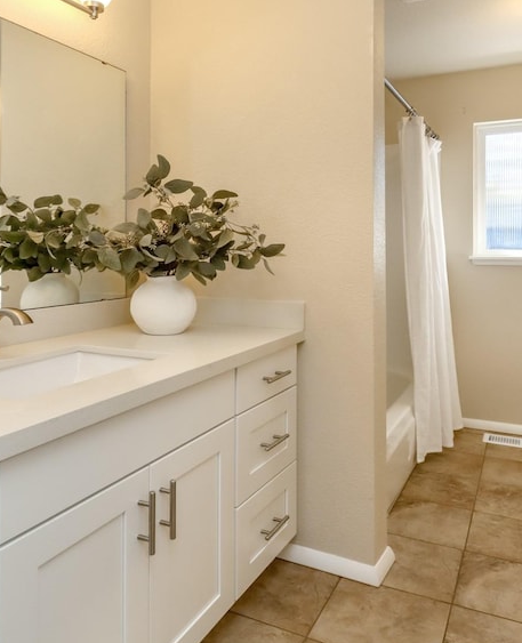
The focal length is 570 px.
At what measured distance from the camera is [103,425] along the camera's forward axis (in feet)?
3.43

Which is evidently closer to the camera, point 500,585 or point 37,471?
point 37,471

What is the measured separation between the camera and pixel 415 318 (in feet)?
9.47

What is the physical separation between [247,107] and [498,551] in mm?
1872

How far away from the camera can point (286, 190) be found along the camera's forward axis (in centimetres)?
197

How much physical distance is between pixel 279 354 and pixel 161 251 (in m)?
0.50

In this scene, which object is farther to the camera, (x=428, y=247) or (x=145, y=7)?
(x=428, y=247)

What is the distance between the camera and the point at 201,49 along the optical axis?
208 cm

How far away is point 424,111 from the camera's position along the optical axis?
11.7 feet

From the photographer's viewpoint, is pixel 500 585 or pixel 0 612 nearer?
pixel 0 612

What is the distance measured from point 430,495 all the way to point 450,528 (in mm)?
307

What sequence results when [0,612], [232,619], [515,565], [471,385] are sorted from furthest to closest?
[471,385] → [515,565] → [232,619] → [0,612]

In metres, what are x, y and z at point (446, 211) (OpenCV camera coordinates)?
(1.15, -0.69, 3.58)

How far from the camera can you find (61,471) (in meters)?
0.95

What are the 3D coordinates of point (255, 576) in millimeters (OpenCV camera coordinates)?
(-19, 748, 1692)

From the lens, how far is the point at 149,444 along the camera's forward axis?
1179mm

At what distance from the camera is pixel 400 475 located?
8.62ft

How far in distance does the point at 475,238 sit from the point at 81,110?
2565mm

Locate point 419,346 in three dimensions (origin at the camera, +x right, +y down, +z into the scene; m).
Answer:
(0.79, 0.12, 2.88)

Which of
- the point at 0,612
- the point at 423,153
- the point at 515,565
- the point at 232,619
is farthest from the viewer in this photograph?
the point at 423,153

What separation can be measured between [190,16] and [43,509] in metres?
1.87

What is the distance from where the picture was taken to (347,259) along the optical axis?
1.90m

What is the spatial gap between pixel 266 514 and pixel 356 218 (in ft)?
3.23
